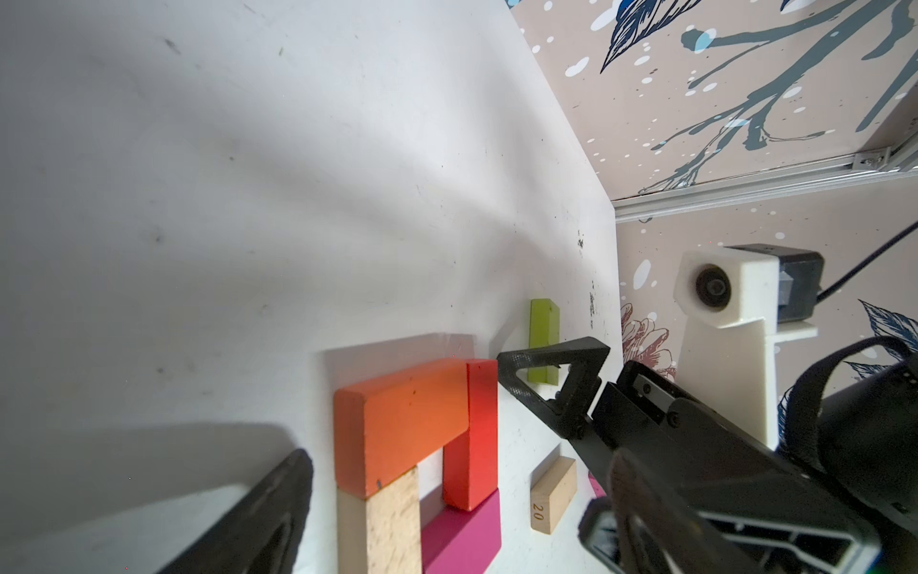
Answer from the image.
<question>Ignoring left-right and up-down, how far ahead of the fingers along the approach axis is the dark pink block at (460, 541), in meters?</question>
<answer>0.013 m</answer>
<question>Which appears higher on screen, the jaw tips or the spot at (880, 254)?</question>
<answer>the spot at (880, 254)</answer>
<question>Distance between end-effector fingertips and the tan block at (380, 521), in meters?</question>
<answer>0.033 m</answer>
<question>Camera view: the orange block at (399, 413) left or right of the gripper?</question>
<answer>left</answer>
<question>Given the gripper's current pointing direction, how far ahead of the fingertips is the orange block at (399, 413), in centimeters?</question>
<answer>1.7 cm</answer>
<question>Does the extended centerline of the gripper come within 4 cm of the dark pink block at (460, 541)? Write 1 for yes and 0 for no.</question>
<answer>0</answer>
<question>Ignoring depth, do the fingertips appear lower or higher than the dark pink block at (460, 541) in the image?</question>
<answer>higher</answer>
